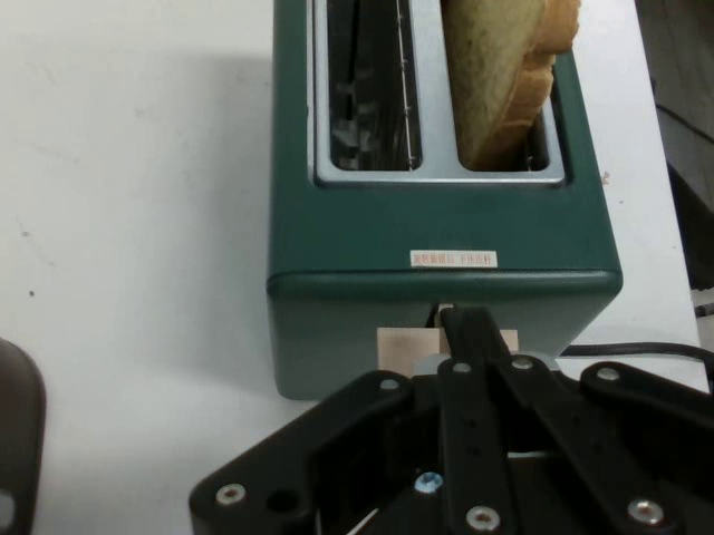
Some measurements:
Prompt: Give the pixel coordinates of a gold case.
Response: not in the image

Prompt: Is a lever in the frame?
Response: yes

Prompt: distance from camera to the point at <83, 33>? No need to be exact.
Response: about 47 cm

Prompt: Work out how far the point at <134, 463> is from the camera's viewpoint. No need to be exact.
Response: about 34 cm

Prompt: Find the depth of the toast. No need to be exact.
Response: about 26 cm

